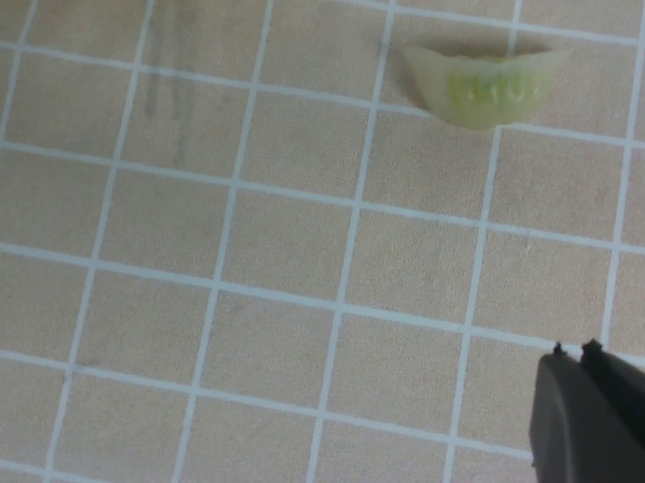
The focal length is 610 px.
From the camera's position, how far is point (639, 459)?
0.089 meters

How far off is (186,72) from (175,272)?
82mm

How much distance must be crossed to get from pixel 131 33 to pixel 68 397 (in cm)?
14.9

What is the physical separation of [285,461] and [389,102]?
144 mm

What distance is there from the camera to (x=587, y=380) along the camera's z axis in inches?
4.24

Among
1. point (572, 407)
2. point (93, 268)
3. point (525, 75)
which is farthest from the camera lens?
point (93, 268)

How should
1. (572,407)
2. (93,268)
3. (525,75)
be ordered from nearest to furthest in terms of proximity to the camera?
(572,407) < (525,75) < (93,268)

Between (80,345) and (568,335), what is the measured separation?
0.610 feet

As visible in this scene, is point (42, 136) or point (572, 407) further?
point (42, 136)

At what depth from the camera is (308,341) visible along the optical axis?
23.2cm

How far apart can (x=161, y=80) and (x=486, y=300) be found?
0.156 meters

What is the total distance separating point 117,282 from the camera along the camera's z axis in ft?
0.793

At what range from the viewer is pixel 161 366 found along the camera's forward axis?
236mm

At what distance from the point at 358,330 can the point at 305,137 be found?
79 millimetres

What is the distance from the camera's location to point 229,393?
0.762ft

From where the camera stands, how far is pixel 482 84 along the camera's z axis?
0.707 ft

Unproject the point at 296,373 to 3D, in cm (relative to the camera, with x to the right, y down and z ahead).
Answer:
(-1.0, 5.0, 23.1)

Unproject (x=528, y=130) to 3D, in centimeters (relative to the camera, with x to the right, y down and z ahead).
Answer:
(7.9, -4.3, 23.6)

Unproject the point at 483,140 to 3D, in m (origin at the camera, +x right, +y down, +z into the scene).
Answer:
(0.062, -0.039, 0.237)

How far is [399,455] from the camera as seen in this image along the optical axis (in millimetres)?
224

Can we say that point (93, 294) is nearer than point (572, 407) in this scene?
No

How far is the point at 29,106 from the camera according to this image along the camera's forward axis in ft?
0.834

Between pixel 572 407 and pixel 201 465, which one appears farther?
pixel 201 465
